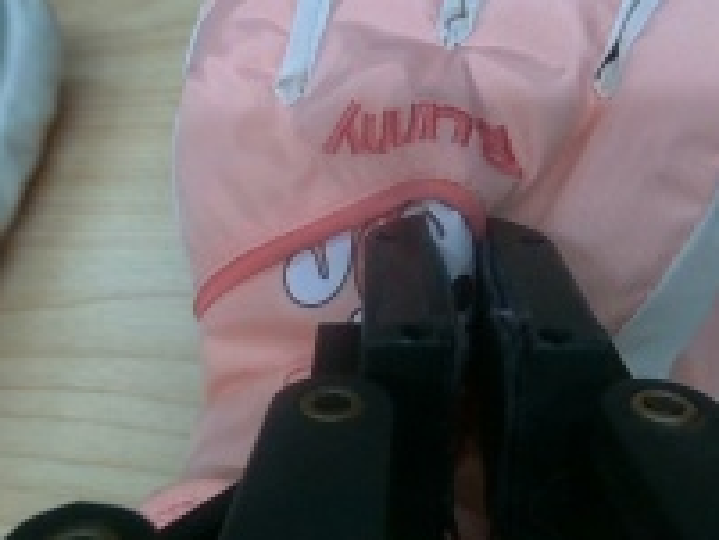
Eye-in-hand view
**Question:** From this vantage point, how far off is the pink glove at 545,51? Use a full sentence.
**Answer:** Relative to the camera, the pink glove at 545,51 sits at a depth of 11.2cm.

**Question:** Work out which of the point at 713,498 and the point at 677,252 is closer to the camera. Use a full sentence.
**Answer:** Between the point at 713,498 and the point at 677,252, the one more in the foreground is the point at 713,498.

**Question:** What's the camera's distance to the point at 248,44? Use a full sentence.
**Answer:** The estimated depth of the point at 248,44 from the camera is 13.8cm.

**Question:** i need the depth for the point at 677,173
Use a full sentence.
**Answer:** Seen from the camera, the point at 677,173 lies at a depth of 10.3cm.

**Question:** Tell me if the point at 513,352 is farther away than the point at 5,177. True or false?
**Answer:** false

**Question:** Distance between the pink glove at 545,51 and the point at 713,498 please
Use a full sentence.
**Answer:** Measured in 3D, the distance from the pink glove at 545,51 to the point at 713,498 is 7.1cm.

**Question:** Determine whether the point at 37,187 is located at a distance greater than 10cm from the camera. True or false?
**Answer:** true

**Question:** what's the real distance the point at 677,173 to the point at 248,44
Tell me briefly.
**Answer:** The point at 677,173 and the point at 248,44 are 7.7cm apart.

